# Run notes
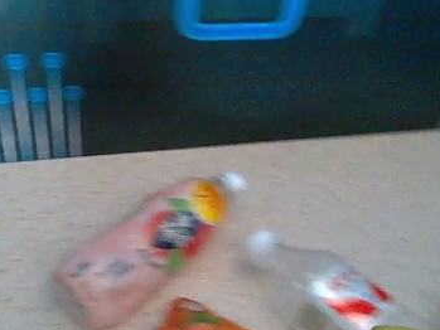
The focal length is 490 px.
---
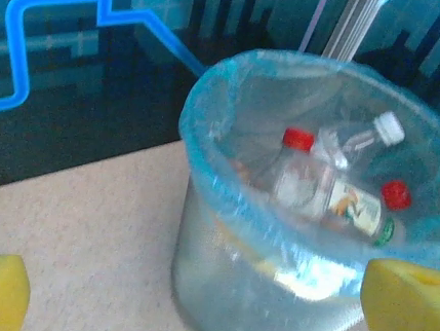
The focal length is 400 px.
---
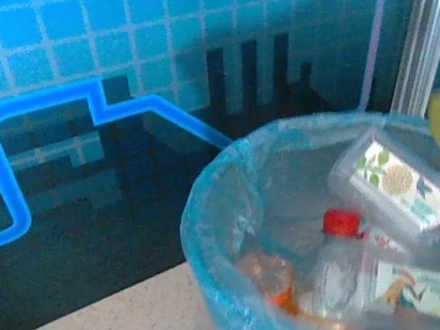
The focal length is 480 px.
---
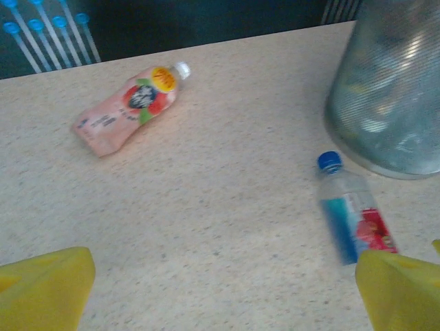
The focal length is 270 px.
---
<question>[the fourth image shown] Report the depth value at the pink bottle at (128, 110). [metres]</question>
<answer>Approximately 0.391 meters.</answer>
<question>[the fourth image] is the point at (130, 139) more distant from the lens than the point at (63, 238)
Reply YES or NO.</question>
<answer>YES</answer>
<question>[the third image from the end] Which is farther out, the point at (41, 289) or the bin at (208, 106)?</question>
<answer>The point at (41, 289) is the more distant one.</answer>
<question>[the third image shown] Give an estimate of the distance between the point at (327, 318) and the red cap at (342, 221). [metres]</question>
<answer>~0.086 meters</answer>
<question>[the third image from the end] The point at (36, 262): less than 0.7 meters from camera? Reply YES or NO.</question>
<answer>YES</answer>
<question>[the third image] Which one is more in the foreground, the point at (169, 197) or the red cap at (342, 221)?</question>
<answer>The nearer one is the red cap at (342, 221).</answer>
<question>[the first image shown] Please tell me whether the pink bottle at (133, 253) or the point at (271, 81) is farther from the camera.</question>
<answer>The point at (271, 81), by depth.</answer>
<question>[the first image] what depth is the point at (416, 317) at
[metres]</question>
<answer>I'd estimate 0.456 meters.</answer>
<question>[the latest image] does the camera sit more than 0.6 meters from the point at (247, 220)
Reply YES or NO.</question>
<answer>NO</answer>
